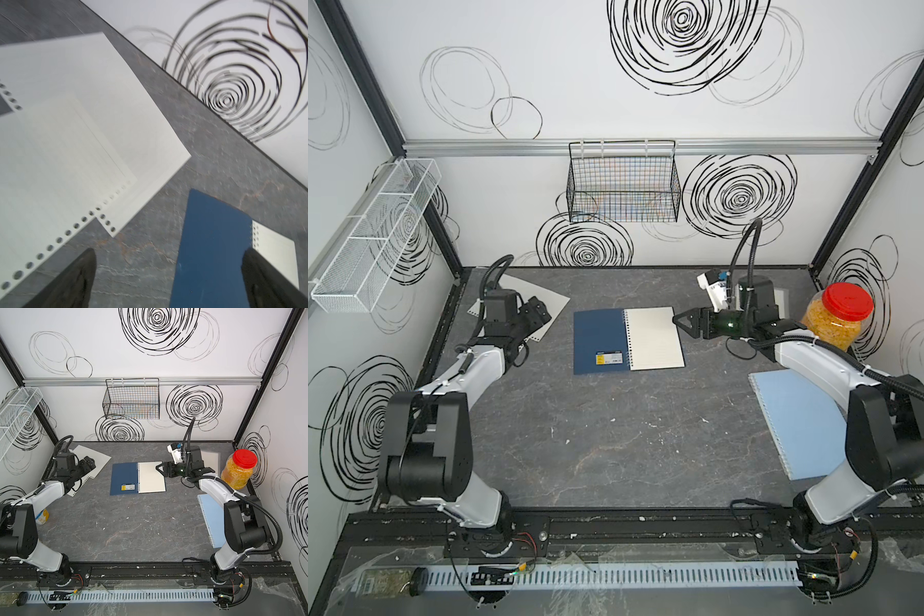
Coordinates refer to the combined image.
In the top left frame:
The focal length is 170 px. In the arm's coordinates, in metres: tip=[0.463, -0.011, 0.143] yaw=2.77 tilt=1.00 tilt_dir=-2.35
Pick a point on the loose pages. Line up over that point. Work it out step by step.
Loose pages: at (5, 186)
Where the gripper would land: (110, 243)
Offset right in the picture ≈ -0.108 m
Offset up in the picture ≈ 0.050 m
Picture right, in the arm's axes = (cos(yaw), sin(yaw)) = (cos(2.77), sin(2.77)) = (-0.932, 0.363)
Picture up, in the arm's axes = (-sin(yaw), cos(yaw)) = (-0.363, -0.932)
Move = offset right · picture right + offset up · picture up = -0.108 · (-0.932, 0.363) + 0.050 · (-0.363, -0.932) = (0.083, -0.086) m
Target = tip + move = (0.463, -0.011) + (0.083, -0.086) = (0.546, -0.097) m
Distance to move = √(0.083² + (-0.086)²) = 0.120 m
Lined up already (within 0.02 m)? 0.120 ≥ 0.02, so no
